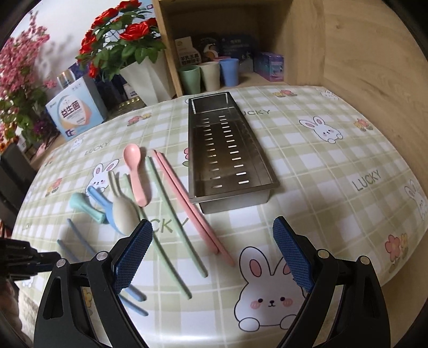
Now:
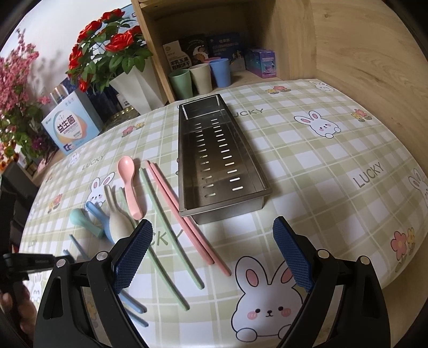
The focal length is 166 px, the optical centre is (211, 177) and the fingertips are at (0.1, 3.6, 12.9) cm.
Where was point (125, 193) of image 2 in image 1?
[130, 179]
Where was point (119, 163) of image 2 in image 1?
[125, 150]
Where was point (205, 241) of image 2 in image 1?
[210, 229]
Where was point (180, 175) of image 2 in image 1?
[190, 164]
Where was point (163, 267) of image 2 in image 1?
[166, 254]
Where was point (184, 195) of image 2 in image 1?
[193, 182]
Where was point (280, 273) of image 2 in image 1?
[282, 265]
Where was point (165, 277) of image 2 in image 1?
[168, 265]
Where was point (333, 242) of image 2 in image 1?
[332, 239]
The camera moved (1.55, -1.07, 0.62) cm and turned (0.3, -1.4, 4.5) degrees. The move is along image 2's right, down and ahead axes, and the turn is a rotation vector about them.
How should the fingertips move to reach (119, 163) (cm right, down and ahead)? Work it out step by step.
Match in image 1: (125, 150)
Lens distortion: too large to triangulate
Depth by eye: about 29.2 cm
Right of the camera: about -18.2 cm
Down from the camera: about -2.8 cm
Offset = (right, down, depth) - fingertips = (-18.2, -2.8, 29.2) - (0.1, 3.6, 12.9) = (-18.3, -6.4, 16.3) cm
Is that point where the fingertips would close? no
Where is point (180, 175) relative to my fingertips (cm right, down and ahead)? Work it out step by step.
Match in image 1: (190, 164)
Lens distortion: small
With the camera's turn undone = (190, 164) rotated by (-0.3, 1.4, -4.5) degrees = (193, 166)
Shift in x = 193 - 180 = 13 px
Pixels from centre = 193 - 211 = -18 px
Depth = (focal length * move right - pixels from centre * move ahead) / shift = (166 * 1.55 - (-18) * 0.62) / 13 = (257.3 - (-11.16)) / 13 = 268.46 / 13 = 20.7 cm
Right of the camera = (x - centre x) * depth / focal length = (180 - 211) * 20.7 / 166 = -3.9 cm
Down from the camera = (y - centre y) * depth / focal length = (175 - 177) * 20.7 / 166 = -0.2 cm
Offset = (right, down, depth) - fingertips = (-3.9, -0.2, 20.7) - (0.1, 3.6, 12.9) = (-4.0, -3.8, 7.8) cm
Is that point where the fingertips would close? no
